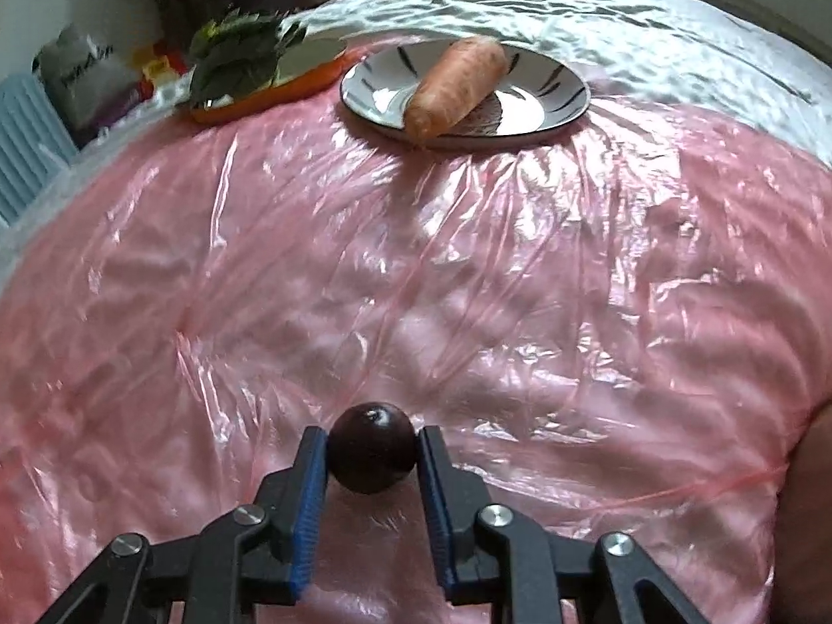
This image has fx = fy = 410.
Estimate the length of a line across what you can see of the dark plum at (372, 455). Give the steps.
Actual size ≈ 2.9 cm
Edges: (372, 402), (372, 494)
Size in the image = 494 - 402 = 92 px
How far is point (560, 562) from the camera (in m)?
0.066
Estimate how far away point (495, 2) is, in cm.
42.2
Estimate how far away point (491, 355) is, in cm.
14.3
